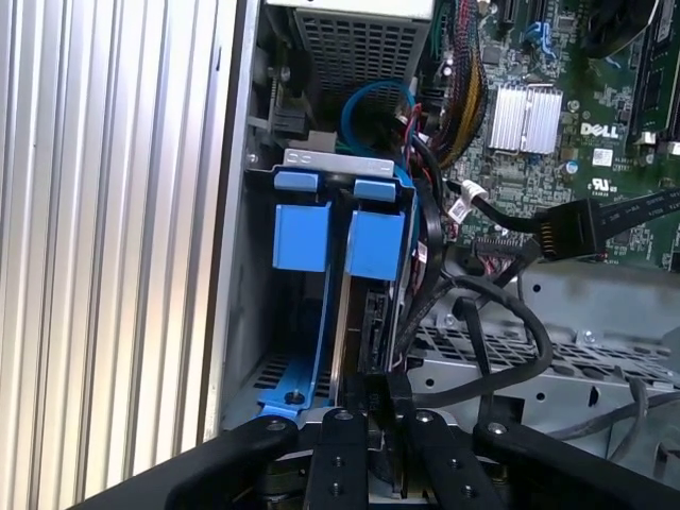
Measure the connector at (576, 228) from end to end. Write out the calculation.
Physical size ≈ 1.6 cm
Edge pixels: (539, 234), (599, 226)
Size in pixels = √((599 − 539)² + (234 − 226)²) = 61 px
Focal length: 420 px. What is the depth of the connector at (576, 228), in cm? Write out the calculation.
Depth = focal length × physical size ÷ size in pixels = 420 × 1.6 ÷ 61 = 11.0 cm
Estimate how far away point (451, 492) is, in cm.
7.9
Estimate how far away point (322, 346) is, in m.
0.214
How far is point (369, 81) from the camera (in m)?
0.216
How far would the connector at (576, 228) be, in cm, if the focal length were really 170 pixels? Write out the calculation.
Depth = focal length × physical size ÷ size in pixels = 170 × 1.6 ÷ 61 = 4.5 cm
